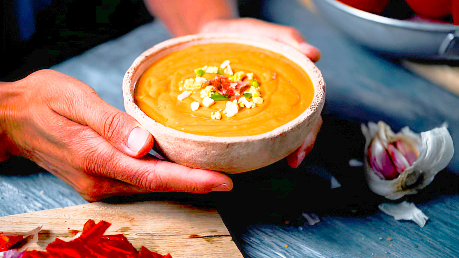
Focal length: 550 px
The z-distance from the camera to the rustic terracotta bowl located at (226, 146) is 35.0 cm.
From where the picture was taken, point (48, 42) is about 53.0 cm away.
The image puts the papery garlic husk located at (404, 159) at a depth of 43.7 cm.
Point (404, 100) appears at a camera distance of 55.2 cm.
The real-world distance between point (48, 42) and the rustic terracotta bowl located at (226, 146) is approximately 26.7 cm.
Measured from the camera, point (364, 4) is 46.1 cm away.
